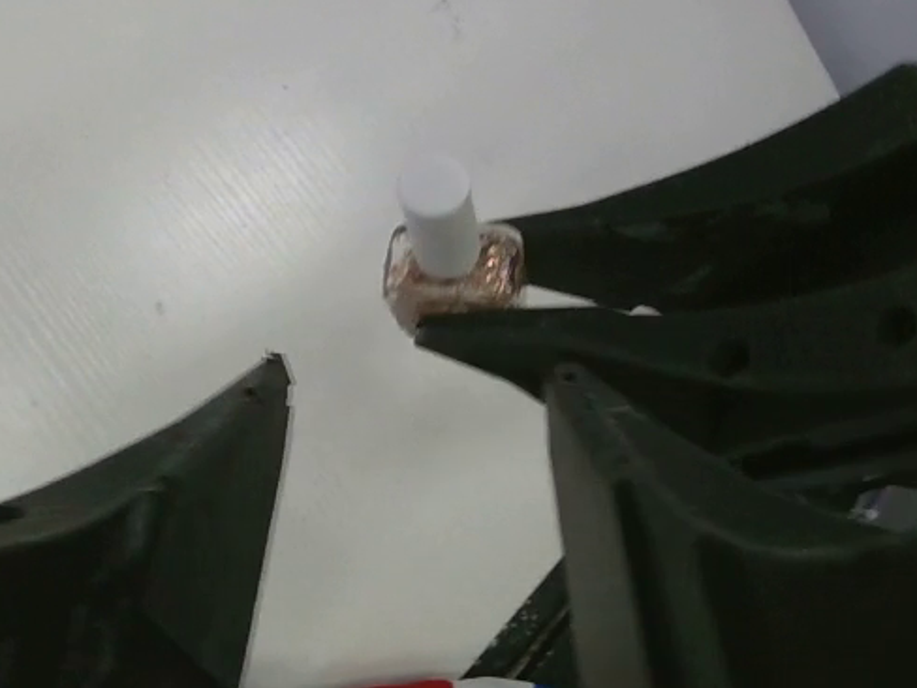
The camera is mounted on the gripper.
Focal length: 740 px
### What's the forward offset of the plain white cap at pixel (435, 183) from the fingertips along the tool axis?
Approx. 3.1 cm.

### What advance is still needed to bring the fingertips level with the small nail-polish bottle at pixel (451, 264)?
Approx. 3.1 cm.

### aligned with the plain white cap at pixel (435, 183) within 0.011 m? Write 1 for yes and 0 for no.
0

